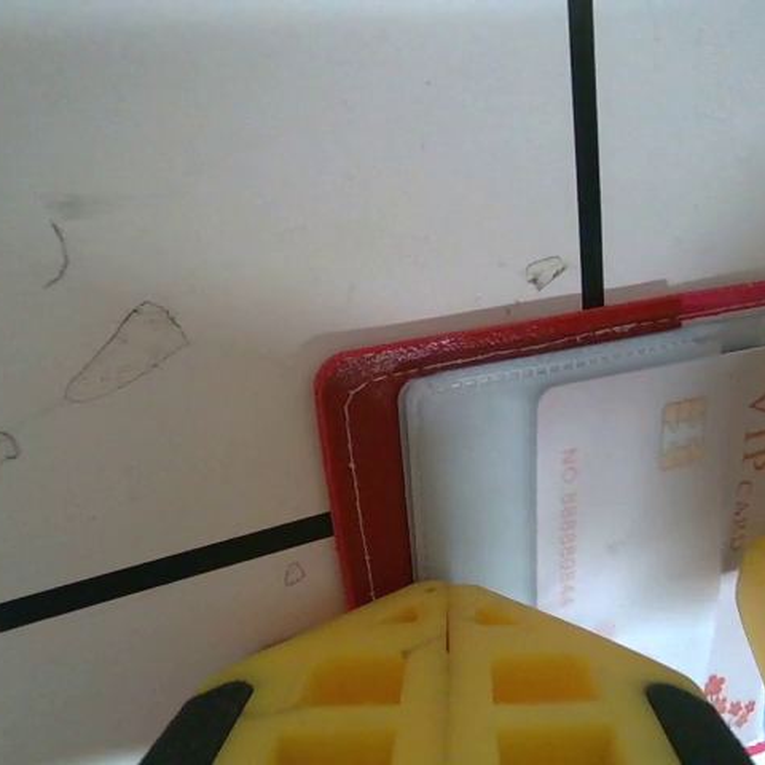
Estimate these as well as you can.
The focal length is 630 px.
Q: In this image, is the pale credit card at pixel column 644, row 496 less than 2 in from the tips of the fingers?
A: yes
